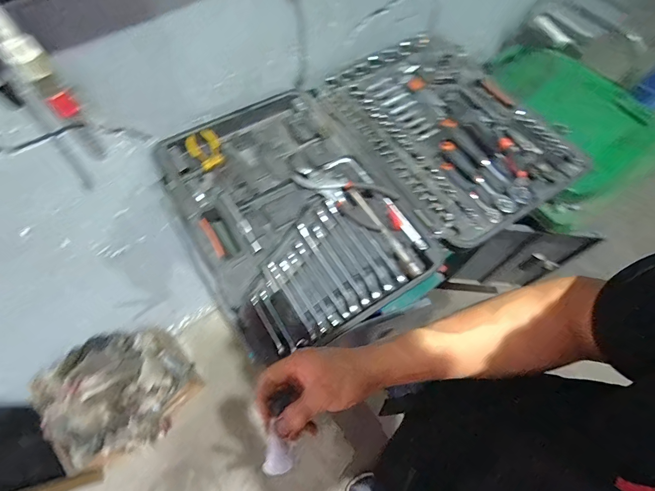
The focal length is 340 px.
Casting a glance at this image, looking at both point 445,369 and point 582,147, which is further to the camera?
point 582,147

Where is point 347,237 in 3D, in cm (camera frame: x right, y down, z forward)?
(3.6, -1.5, 61.3)

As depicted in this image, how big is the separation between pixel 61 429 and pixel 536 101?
183.1cm

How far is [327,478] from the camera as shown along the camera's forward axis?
4.159 ft

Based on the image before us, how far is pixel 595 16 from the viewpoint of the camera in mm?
1152

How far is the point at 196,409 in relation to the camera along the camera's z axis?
1412 mm

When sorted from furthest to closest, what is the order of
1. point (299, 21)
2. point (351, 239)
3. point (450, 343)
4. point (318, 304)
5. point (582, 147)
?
point (582, 147) > point (299, 21) > point (351, 239) > point (318, 304) > point (450, 343)

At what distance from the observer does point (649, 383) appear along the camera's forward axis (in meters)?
0.302

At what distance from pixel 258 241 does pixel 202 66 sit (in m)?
0.373

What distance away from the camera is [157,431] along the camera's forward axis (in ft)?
3.717

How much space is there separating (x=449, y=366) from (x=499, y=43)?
4.697 ft

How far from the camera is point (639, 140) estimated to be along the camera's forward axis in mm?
1030

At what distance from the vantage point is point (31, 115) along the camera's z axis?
543 mm

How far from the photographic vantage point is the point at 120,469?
1249 millimetres

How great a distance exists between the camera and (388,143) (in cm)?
69.2

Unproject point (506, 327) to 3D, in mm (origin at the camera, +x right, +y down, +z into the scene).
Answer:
(182, 83, 347)

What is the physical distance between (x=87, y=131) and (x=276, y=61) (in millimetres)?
397

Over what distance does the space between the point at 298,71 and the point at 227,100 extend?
18.8 centimetres

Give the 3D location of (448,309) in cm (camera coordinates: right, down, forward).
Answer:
(54.9, 28.8, 154.7)

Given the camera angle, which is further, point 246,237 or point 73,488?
point 73,488

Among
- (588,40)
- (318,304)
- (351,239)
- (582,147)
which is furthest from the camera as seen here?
(588,40)

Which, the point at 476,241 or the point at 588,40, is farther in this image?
the point at 588,40

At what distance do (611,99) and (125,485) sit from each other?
202.3 centimetres
